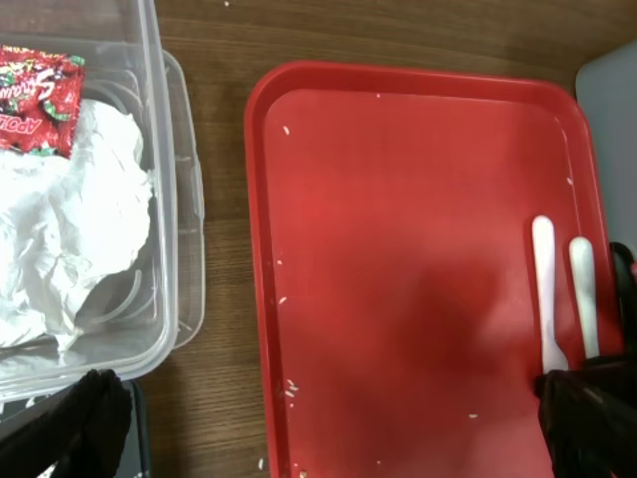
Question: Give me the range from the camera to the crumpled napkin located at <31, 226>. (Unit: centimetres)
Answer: 21.1 cm

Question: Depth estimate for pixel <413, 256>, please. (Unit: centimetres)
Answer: 31.5 cm

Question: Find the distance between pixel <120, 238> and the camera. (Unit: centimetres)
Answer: 23.9 cm

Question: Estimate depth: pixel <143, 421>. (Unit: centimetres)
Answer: 25.2 cm

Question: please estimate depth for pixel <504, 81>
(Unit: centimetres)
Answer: 34.6 cm

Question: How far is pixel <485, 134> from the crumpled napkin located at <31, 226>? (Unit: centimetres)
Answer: 31.7 cm

